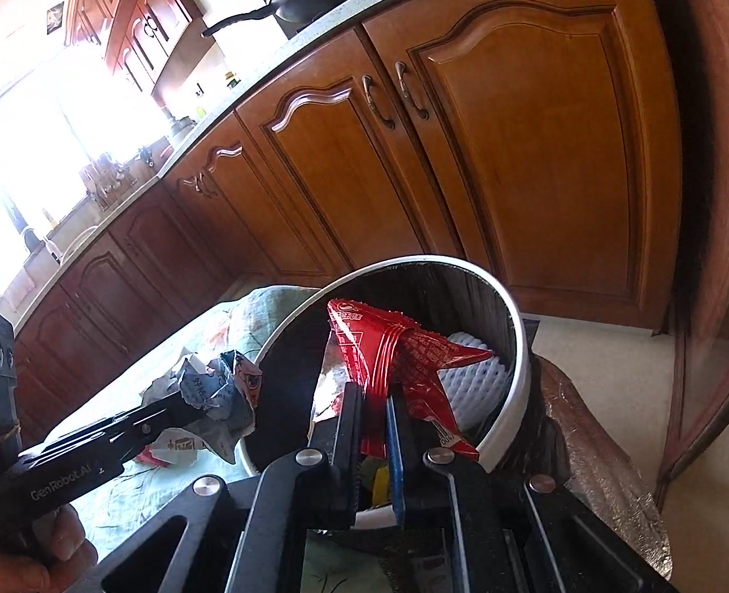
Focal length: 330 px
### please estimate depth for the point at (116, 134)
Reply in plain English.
About 138.6 centimetres.

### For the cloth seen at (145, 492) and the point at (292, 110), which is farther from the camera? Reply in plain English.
The farther one is the point at (292, 110).

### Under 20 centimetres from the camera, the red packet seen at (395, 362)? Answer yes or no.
yes

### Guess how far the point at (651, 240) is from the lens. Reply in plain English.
Close to 39.6 centimetres.

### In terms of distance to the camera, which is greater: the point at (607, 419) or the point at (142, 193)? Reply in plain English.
The point at (142, 193) is further.

